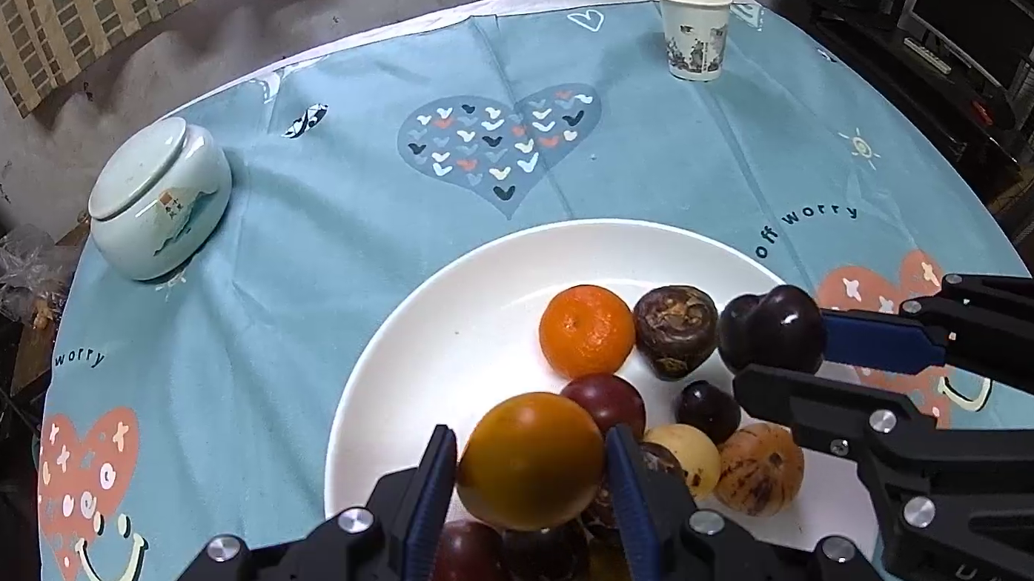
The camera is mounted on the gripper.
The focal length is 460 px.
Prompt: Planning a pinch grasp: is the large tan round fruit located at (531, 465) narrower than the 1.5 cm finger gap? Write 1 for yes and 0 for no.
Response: 0

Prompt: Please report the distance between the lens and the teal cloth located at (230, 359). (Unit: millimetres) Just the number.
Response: 233

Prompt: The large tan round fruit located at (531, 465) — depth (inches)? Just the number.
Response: 4.3

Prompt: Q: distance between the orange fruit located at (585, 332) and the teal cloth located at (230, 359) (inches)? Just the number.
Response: 8.2

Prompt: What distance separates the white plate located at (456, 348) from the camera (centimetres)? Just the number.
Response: 22.2

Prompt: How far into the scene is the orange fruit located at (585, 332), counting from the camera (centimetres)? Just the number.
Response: 19.7

